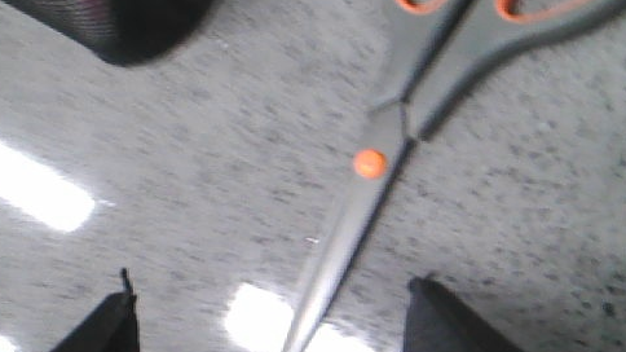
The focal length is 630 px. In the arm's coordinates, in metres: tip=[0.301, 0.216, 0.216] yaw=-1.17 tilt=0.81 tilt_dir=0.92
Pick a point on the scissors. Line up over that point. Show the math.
Scissors: pixel (453, 38)
Spot straight below the gripper: (419, 346)
Offset right in the image ≈ 0.025 m
Offset up in the image ≈ 0.094 m
Image right, in the arm's axes = (cos(yaw), sin(yaw)) = (cos(-1.17), sin(-1.17)) = (0.390, -0.921)
Image up, in the arm's axes = (-sin(yaw), cos(yaw)) = (0.921, 0.390)
Move = offset right × image right + offset up × image up = 0.025 × (0.390, -0.921) + 0.094 × (0.921, 0.390) = (0.096, 0.014) m
Target = tip + move = (0.301, 0.216) + (0.096, 0.014) = (0.397, 0.230) m
Length of the move = √(0.096² + 0.014²) = 0.097 m
Lined up already (within 0.02 m)? 0.097 ≥ 0.02, so no
